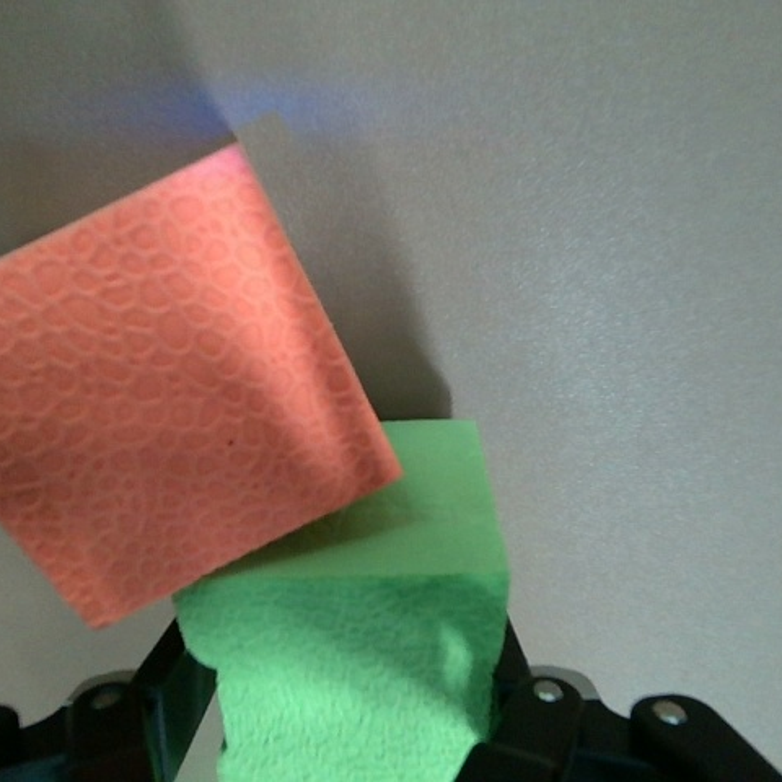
Which arrow key, right or left, moves a cursor on this image from the green block at [351, 639] toward the orange block at [137, 383]?
left

If the green block at [351, 639] were pushed sideways until it fit snugly against the orange block at [137, 383], which way would it travel in the photo, left or right?
left

